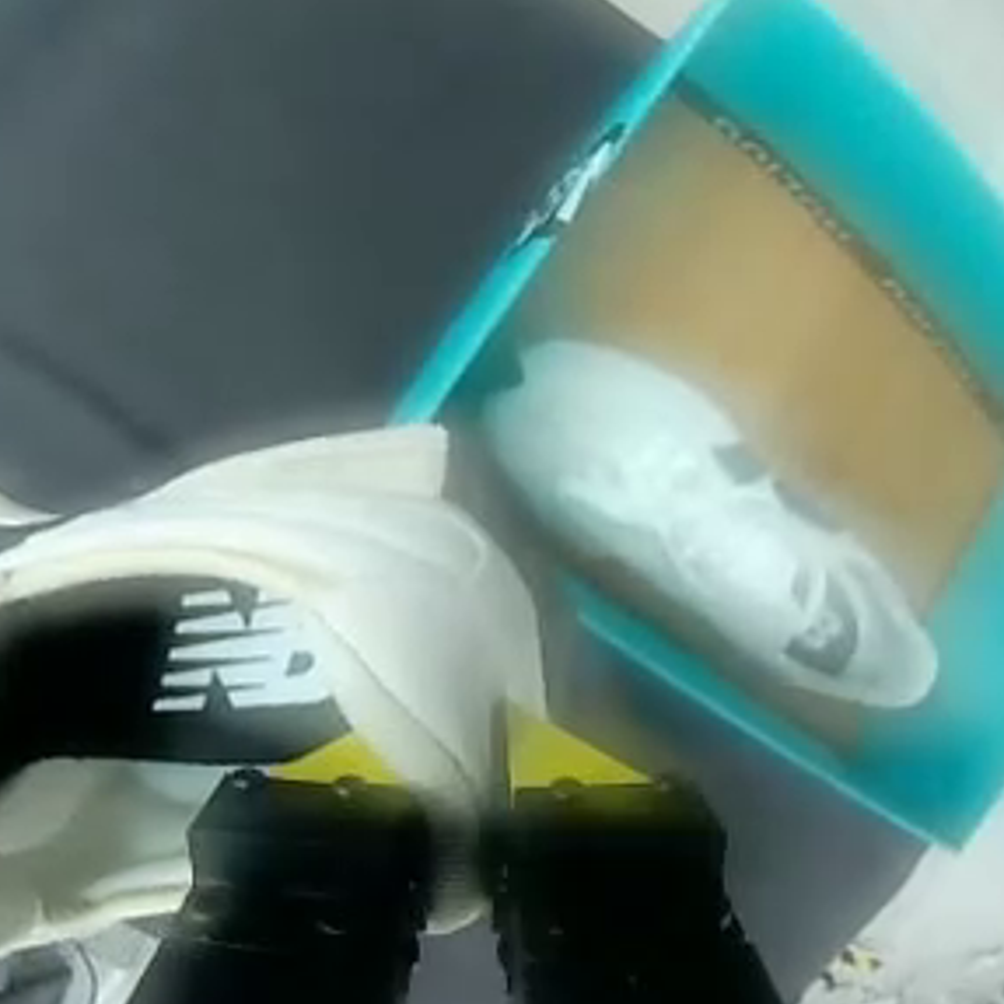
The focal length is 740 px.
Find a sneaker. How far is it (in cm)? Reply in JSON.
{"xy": [627, 463], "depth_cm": 36.8}
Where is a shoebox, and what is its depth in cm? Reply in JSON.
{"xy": [767, 229], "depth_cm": 41.7}
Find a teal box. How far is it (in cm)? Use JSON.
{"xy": [760, 54], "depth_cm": 31.9}
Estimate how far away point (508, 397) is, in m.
0.378
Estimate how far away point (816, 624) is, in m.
0.340
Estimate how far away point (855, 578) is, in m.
0.343
